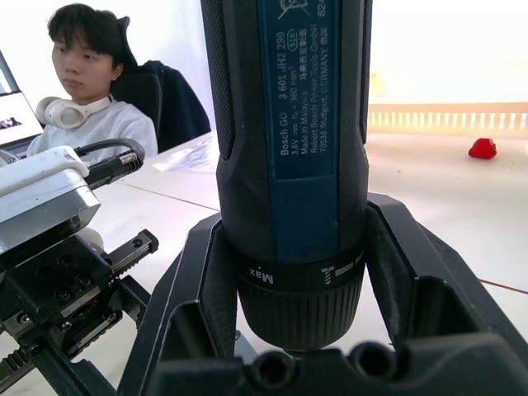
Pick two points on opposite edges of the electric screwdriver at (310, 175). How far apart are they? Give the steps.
Physical size ≈ 3.4 cm
Edge pixels: (217, 175), (367, 175)
Apparent size = 367 − 217 = 150 px
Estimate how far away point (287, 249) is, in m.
0.07
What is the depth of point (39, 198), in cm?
10.4
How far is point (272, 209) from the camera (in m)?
0.07
